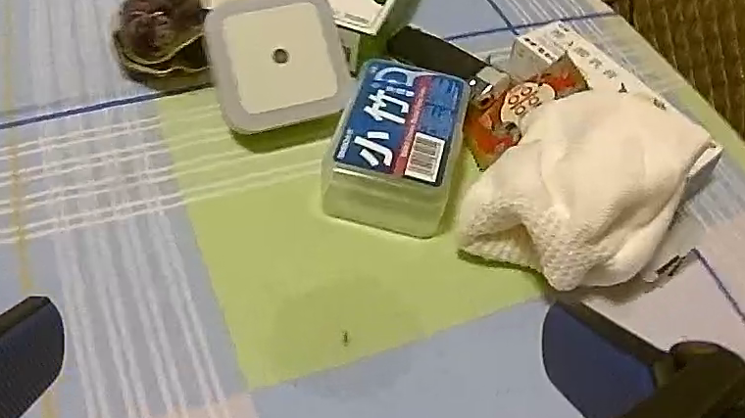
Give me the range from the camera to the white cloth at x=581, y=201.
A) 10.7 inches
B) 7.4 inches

A

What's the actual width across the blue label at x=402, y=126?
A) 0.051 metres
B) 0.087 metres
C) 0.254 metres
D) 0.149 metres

A

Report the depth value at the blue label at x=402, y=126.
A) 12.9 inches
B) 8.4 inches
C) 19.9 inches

A

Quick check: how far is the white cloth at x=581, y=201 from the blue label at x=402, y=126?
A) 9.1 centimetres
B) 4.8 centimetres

A

